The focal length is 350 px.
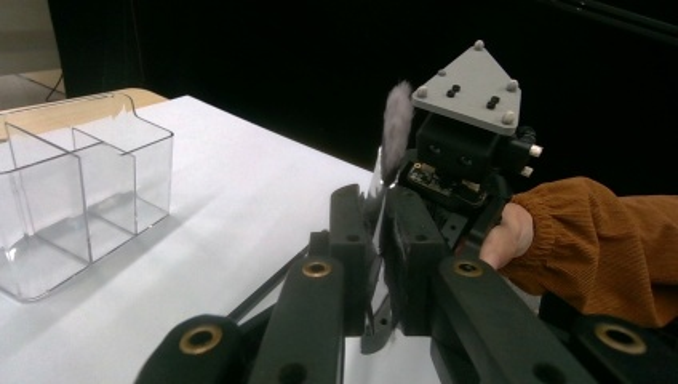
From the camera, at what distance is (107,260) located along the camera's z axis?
0.879ft

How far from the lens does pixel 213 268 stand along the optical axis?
29.2cm

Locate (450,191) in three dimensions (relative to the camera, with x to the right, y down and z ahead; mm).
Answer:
(68, -1, 213)

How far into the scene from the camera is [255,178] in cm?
42.3

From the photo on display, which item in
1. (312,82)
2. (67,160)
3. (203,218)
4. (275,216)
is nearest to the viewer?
(67,160)

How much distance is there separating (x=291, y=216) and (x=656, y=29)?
904 millimetres

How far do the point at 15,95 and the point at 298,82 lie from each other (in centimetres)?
133.8

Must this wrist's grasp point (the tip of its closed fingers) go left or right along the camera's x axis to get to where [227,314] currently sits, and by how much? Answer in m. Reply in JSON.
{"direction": "left", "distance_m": 0.093}

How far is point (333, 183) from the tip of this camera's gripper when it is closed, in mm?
355

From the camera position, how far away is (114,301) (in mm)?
241

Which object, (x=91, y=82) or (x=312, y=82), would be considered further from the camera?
(x=91, y=82)

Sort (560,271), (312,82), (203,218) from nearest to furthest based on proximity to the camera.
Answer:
(560,271) < (203,218) < (312,82)

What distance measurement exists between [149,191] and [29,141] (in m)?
0.083

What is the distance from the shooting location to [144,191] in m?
0.279

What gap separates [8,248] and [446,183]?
0.858ft

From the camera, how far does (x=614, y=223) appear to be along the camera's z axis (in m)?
0.289

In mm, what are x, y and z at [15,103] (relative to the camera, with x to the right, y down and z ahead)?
(-1327, -366, 1410)

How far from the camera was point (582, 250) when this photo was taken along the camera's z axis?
279mm

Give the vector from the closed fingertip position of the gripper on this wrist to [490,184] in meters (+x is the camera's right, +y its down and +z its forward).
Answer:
(0.085, -0.012, 0.104)

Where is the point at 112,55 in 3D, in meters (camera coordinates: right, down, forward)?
(-0.726, -0.440, 1.101)

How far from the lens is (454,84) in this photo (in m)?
0.202

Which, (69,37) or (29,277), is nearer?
(29,277)

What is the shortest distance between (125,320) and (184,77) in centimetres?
105.7

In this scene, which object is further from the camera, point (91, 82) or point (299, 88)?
point (91, 82)

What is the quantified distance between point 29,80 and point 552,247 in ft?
6.952

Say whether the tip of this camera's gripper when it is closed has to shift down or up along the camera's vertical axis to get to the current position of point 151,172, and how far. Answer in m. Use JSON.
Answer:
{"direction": "up", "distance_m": 0.024}

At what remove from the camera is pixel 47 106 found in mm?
239
